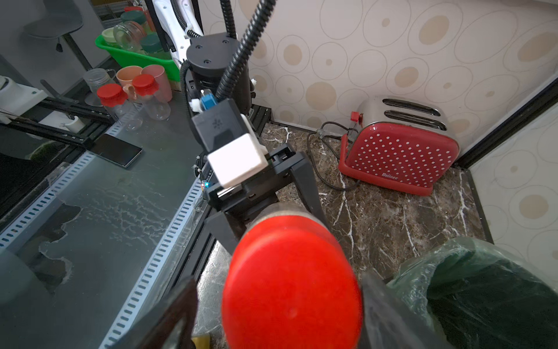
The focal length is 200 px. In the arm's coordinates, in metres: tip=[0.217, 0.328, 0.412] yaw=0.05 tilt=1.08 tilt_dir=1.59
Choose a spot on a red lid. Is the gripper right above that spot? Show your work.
Red lid: at (291, 290)
Spot straight below the gripper: (279, 284)
Gap right in the picture ~ 0.004 m
Gap up in the picture ~ -0.004 m
Picture right, in the arm's axes = (cos(yaw), sin(yaw)) = (cos(0.05), sin(0.05)) = (0.999, 0.050)
Picture up, in the arm's axes = (-sin(yaw), cos(yaw)) = (-0.050, 0.999)
Move = gap right * picture right + gap up * picture up = 0.004 * (0.999, 0.050) + (-0.004) * (-0.050, 0.999) = (0.004, -0.004) m
Target = tip + move = (0.217, 0.328) + (0.004, -0.004) = (0.221, 0.324) m
Length of the move = sqrt(0.004**2 + (-0.004)**2) = 0.006 m
Lined up (within 0.02 m)? 0.006 < 0.02, so yes
